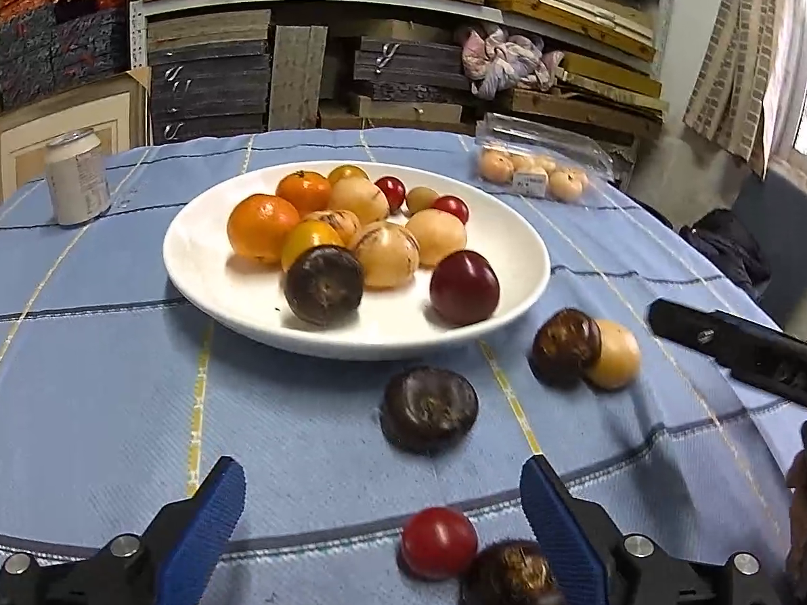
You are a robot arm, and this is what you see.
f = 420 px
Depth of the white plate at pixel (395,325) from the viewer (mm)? 233 mm
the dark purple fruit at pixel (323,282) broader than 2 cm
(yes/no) yes
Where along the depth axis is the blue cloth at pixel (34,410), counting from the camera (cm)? 17 cm
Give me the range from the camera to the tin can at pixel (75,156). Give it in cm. 28 cm
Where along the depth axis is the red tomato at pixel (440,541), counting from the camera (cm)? 13 cm
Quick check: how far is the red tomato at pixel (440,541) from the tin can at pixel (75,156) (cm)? 42 cm
